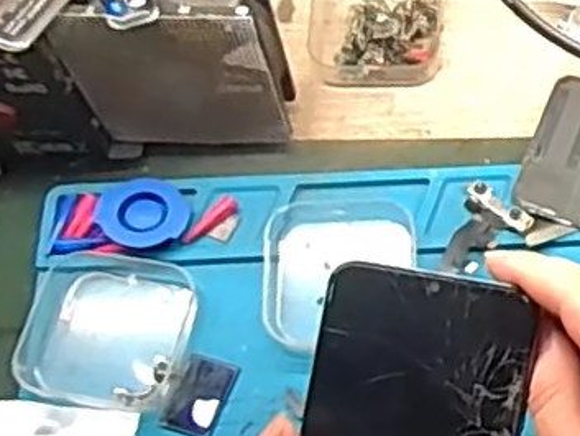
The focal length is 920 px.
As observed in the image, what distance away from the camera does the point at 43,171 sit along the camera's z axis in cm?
46.0

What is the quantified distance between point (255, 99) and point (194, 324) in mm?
103

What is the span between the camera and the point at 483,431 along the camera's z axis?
0.972 feet

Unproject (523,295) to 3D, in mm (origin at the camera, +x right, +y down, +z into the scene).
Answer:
(77, 25, 299)

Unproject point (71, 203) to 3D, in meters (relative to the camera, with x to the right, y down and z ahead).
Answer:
(-0.090, -0.005, 0.445)

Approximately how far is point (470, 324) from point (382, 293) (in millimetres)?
32

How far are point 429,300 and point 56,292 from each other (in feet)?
0.596

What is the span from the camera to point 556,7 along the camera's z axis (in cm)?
44.3

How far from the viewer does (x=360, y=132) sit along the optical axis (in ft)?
1.467

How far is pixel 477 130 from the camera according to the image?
437mm

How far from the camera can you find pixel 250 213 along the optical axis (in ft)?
1.405

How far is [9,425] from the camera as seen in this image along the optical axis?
39.9cm

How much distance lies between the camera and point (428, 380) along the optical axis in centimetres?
30.2

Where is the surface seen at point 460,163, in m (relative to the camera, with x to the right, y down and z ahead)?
(0.078, -0.026, 0.424)

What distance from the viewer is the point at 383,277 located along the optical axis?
0.312m
